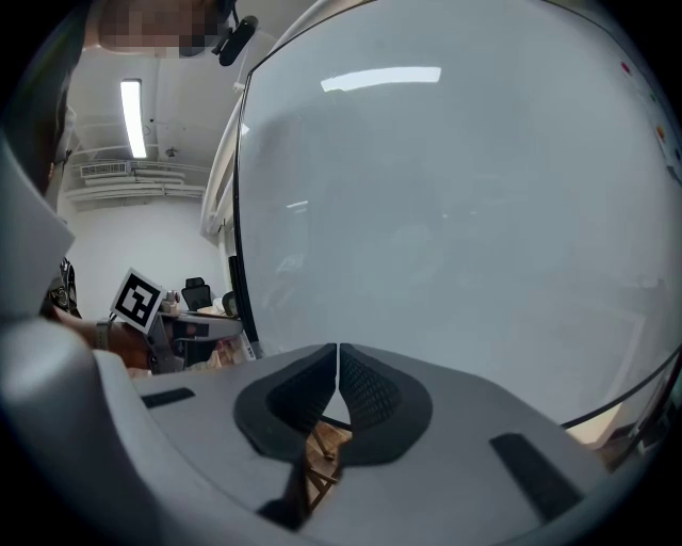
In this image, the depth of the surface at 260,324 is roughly 27.5cm.
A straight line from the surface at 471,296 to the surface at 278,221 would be 25.5cm long.
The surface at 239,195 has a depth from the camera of 27.1cm.
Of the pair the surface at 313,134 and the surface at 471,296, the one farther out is the surface at 313,134.
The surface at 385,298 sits 16.4cm from the camera.
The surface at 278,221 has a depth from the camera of 22.3cm.
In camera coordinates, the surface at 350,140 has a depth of 16.1cm.
